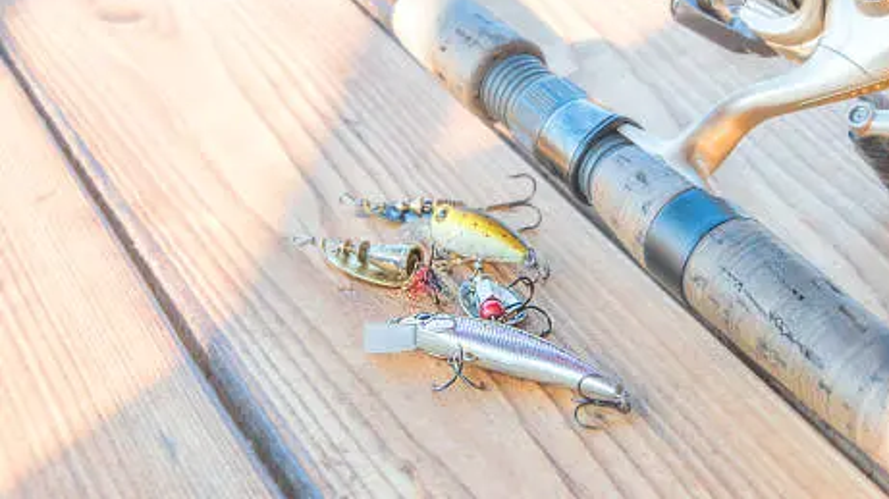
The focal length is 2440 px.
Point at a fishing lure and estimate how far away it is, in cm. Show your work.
Location: (498, 357)
Opposite edges: (367, 324), (629, 395)
Size in pixels = √((629 - 367)² + (395 - 324)²) = 271 px
Actual size ≈ 7.4 cm
Depth = focal length × actual size / size in pixels = 2440 × 7.4 / 271 = 66.6 cm
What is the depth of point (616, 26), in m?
0.851
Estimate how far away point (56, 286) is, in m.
0.704
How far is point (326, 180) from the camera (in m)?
0.755
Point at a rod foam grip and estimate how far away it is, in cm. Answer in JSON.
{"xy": [456, 39], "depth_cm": 75.4}
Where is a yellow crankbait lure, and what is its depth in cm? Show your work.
Location: (461, 226)
Opposite edges: (344, 199), (535, 253)
Size in pixels = √((535 - 344)² + (253 - 199)²) = 198 px
Actual size ≈ 5.7 cm
Depth = focal length × actual size / size in pixels = 2440 × 5.7 / 198 = 70.2 cm
